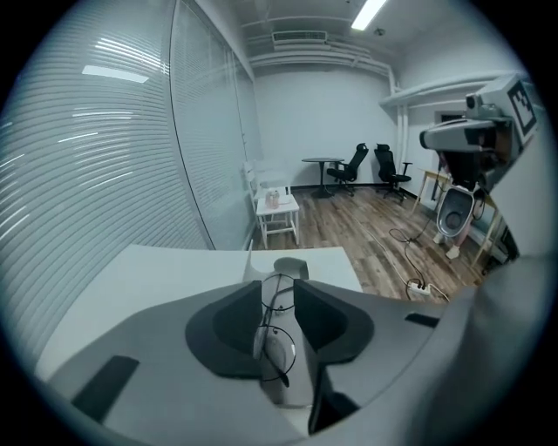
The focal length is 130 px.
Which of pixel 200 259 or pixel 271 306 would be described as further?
pixel 200 259

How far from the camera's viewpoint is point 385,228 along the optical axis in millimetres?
1372

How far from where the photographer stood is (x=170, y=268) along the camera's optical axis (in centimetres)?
20.9

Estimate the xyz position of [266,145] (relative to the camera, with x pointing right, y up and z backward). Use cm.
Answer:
(-21.3, 145.7, -235.5)

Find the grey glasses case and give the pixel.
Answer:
(292, 266)

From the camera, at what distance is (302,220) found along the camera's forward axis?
5.631ft

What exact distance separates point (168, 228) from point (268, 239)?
106.0cm

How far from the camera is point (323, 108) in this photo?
2.009m

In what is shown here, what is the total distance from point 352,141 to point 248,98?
2.132 m

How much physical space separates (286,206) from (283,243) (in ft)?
1.360

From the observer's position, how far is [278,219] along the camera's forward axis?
1.739 metres

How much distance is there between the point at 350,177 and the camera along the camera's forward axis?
7.388 ft

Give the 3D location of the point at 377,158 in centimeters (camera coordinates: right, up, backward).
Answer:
(226.0, 137.6, -239.7)

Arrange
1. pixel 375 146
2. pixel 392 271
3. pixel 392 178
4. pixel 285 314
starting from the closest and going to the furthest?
pixel 285 314 < pixel 392 271 < pixel 392 178 < pixel 375 146

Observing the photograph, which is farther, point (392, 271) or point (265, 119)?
point (265, 119)

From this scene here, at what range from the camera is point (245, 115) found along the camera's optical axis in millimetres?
1454

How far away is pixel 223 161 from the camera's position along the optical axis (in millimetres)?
987

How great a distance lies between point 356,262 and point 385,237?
0.604m
